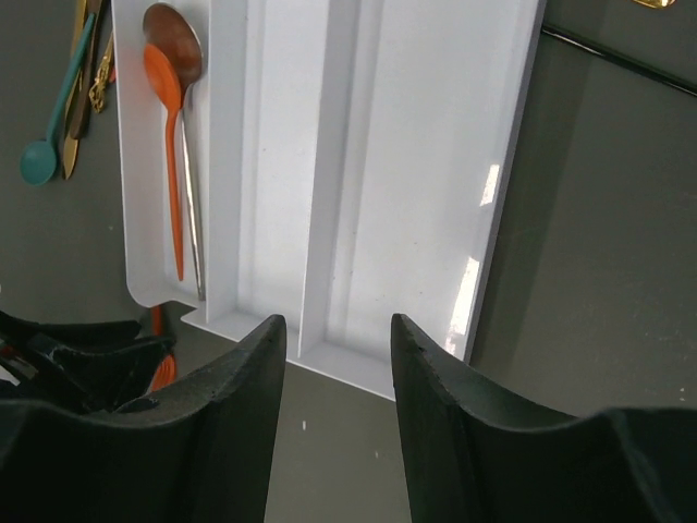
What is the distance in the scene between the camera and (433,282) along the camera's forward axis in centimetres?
25.9

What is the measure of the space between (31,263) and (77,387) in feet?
0.861

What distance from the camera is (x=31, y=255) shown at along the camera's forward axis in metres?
0.461

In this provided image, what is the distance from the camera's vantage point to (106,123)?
1.197 feet

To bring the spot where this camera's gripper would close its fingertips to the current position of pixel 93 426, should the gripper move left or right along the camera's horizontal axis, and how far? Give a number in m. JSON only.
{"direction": "left", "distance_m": 0.021}

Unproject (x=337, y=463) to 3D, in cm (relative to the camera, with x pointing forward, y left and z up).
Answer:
(32.7, 0.9, -15.3)

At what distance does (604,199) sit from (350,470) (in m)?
0.253

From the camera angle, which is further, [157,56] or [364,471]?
[364,471]

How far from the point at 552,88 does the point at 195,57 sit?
0.221 metres

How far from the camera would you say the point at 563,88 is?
21.2 cm

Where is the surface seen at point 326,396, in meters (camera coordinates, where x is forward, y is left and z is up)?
(0.318, 0.017, -0.098)

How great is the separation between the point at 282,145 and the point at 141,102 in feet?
0.372

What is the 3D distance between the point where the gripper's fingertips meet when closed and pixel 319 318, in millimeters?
152

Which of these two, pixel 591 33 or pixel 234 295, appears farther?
pixel 234 295

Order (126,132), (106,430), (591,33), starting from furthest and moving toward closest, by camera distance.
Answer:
(126,132), (591,33), (106,430)

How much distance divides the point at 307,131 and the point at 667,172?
197 millimetres

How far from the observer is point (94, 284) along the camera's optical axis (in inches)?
16.51

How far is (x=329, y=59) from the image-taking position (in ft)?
0.841

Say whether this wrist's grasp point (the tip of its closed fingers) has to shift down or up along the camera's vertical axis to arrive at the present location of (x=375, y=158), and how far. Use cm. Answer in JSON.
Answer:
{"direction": "up", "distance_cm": 8.5}

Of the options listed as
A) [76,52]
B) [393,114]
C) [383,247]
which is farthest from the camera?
[76,52]

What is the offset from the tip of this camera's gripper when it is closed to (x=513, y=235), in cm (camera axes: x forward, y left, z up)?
(8.8, -9.5, 3.6)

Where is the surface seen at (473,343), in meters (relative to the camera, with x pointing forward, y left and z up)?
(0.259, -0.076, -0.048)

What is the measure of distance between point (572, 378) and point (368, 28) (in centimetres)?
22.9

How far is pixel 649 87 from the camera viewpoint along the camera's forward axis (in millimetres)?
196

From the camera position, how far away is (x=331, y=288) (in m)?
0.294

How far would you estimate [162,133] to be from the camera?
32.5 centimetres

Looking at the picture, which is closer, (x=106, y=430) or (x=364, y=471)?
(x=106, y=430)
